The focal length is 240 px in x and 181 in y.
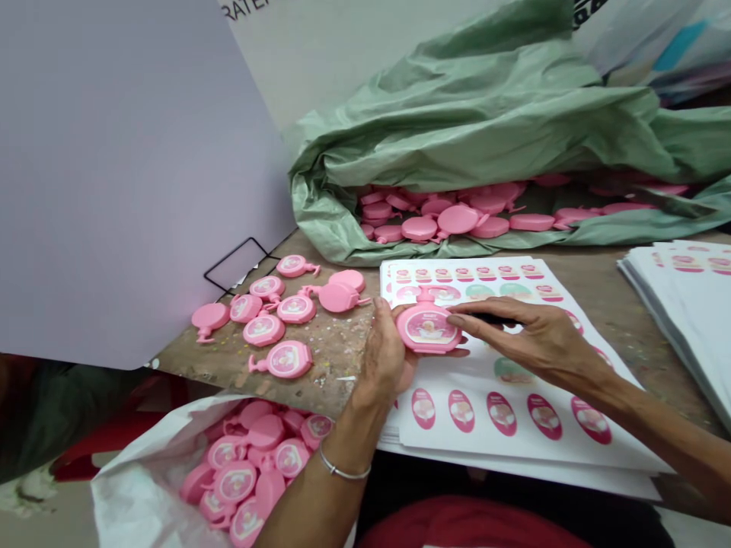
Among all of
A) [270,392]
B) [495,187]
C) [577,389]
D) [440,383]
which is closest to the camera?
[577,389]

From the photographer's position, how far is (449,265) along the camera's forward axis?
43.8cm

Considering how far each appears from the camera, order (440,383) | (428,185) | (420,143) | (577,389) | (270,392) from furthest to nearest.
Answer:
1. (428,185)
2. (420,143)
3. (270,392)
4. (440,383)
5. (577,389)

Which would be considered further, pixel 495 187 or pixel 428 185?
pixel 495 187

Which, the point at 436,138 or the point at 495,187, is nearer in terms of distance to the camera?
the point at 436,138

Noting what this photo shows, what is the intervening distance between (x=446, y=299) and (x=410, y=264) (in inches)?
4.18

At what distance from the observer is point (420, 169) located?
42.3 centimetres

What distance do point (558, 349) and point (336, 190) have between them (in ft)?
1.62

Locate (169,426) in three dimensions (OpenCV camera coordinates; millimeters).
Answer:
(-332, 344, 368)

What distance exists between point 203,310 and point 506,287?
533mm

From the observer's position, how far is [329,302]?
397mm

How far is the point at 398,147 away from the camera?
1.242 ft

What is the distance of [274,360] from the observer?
1.108ft

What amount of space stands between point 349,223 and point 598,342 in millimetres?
426

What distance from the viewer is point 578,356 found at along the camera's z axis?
7.73 inches

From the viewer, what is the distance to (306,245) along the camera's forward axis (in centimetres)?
56.4

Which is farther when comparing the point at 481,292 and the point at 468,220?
the point at 468,220

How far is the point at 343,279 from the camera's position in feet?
1.42

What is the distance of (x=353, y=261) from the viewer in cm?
46.1

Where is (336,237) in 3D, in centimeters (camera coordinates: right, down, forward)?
(-5.8, -9.5, 45.5)

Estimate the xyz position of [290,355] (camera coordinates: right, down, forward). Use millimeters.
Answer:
(-112, 159, 341)

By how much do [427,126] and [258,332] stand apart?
0.53 metres

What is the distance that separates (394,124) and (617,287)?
1.589ft
